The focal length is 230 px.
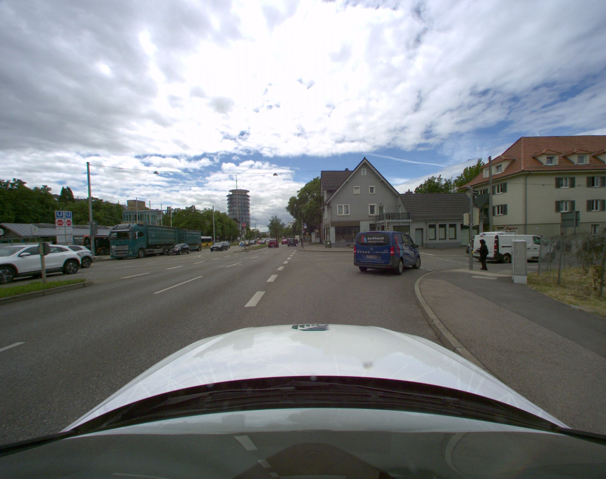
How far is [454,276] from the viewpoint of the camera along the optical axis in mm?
8311

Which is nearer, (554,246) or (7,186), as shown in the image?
(554,246)

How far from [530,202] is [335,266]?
99.2ft

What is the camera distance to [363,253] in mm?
9651

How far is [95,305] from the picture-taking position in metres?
5.37

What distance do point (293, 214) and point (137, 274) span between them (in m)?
40.9

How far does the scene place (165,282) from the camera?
26.8 feet

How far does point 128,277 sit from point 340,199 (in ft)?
84.7

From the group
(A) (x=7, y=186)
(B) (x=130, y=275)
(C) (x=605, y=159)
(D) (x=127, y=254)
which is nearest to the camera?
(B) (x=130, y=275)

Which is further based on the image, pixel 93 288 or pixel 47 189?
pixel 47 189

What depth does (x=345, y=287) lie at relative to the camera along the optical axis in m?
7.01

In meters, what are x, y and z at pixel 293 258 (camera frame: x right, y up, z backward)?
(-1.03, -1.55, -17.57)

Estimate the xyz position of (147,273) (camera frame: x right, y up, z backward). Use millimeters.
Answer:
(-7510, -1634, -10651)

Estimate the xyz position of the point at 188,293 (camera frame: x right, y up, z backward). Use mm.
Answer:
(-3467, -1577, -6597)

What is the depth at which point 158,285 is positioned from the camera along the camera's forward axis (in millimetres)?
7643

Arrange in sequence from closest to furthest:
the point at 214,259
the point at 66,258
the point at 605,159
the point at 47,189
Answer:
1. the point at 66,258
2. the point at 214,259
3. the point at 605,159
4. the point at 47,189

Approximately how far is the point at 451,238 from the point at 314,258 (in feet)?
65.6

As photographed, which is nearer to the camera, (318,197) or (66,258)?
(66,258)

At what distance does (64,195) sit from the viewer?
69.1 meters

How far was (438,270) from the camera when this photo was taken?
11.5 meters

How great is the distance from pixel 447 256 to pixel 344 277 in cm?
1521

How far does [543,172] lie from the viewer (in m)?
27.0

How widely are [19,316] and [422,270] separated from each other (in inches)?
531
